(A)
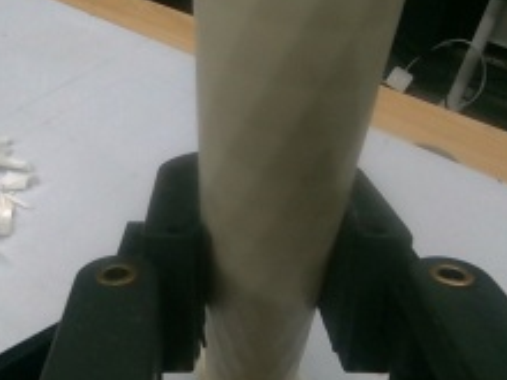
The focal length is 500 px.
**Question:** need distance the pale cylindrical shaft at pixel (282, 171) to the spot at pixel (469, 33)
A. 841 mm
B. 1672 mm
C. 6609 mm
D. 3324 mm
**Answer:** B

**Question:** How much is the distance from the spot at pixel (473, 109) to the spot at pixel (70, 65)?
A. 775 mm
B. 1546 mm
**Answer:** B

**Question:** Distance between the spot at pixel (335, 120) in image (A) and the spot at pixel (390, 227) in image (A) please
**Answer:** 25 mm.

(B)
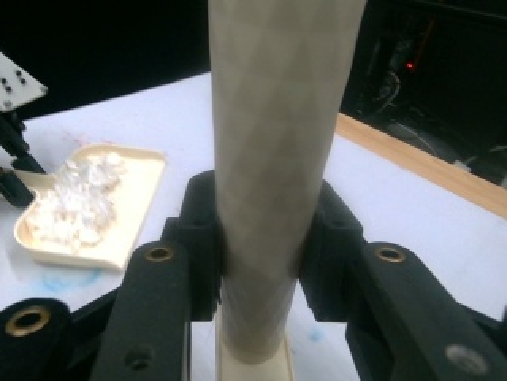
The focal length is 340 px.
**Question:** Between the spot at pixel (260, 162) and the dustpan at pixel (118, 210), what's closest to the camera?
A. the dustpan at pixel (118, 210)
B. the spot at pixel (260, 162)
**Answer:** B

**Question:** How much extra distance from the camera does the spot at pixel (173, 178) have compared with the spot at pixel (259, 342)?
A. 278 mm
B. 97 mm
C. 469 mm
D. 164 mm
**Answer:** A

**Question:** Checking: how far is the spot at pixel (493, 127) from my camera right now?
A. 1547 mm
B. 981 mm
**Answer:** A

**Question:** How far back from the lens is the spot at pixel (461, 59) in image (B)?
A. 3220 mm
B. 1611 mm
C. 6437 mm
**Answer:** B

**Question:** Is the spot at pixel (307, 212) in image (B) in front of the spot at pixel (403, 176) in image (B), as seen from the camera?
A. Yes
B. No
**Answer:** A

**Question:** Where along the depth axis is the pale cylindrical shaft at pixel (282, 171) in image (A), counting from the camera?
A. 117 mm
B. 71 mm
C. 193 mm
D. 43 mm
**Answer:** B

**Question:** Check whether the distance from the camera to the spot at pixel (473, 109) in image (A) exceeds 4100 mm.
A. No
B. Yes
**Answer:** A

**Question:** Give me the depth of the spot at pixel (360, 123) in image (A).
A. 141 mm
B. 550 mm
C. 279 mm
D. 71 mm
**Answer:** D

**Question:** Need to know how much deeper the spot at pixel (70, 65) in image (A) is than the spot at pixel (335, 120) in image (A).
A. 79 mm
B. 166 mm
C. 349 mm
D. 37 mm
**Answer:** C

